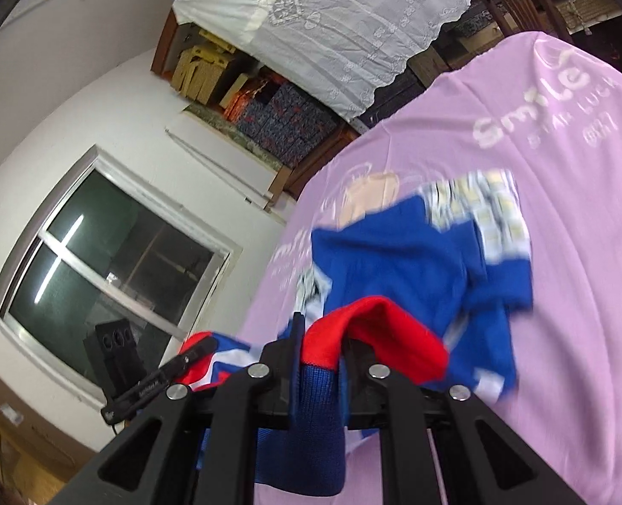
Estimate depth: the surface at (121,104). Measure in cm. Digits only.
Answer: 116.8
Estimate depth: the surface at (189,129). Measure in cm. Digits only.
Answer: 139.2
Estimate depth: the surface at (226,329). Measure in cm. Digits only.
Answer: 129.3
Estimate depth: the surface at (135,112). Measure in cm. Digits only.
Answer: 122.5
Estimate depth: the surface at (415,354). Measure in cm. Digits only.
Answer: 11.9
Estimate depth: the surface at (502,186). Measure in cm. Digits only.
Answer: 20.2
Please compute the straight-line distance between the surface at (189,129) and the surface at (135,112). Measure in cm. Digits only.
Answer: 42.4
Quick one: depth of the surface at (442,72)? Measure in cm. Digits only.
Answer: 86.5
